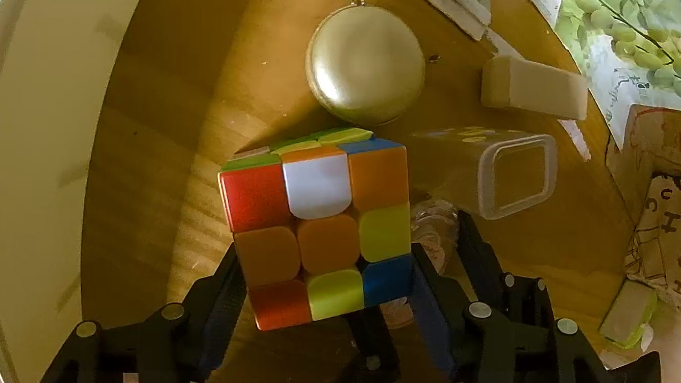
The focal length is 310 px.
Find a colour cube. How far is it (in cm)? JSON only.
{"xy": [318, 209], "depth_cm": 9.4}
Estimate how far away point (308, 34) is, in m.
0.134
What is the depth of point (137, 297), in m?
0.133
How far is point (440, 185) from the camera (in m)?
0.132
